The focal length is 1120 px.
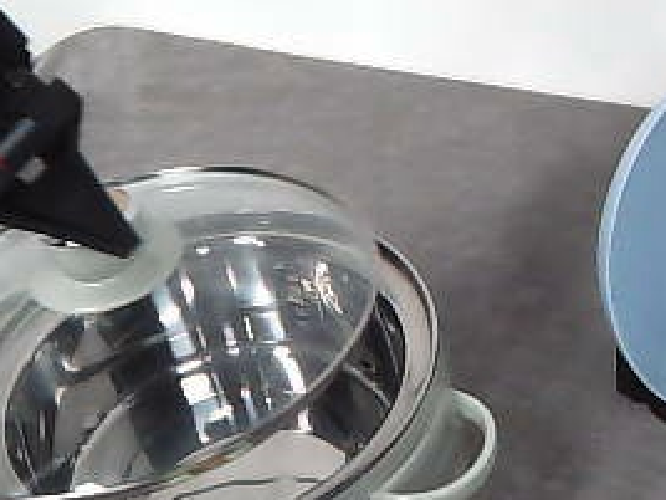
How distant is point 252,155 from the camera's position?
36.82 inches

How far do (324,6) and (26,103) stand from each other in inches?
23.58

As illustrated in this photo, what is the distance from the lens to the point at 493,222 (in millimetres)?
811

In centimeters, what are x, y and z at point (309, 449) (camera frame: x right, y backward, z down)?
(-1.3, -64.0, 11.5)

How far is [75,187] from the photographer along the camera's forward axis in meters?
0.486

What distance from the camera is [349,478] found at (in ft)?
1.557

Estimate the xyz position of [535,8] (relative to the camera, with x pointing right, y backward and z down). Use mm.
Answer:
(157, -902, -187)

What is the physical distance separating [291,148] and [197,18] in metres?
0.249

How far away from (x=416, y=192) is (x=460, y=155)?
0.055m

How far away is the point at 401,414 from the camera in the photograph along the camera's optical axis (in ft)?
1.656

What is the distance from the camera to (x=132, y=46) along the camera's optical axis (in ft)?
3.709

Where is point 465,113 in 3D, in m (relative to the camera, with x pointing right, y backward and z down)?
(0.107, -0.928, -0.110)

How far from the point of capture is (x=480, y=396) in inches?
26.81

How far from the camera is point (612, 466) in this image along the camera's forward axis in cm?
62.4

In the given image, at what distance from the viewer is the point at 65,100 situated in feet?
1.526

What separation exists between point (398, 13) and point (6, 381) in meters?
0.547

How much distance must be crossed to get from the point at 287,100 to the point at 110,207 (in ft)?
1.635
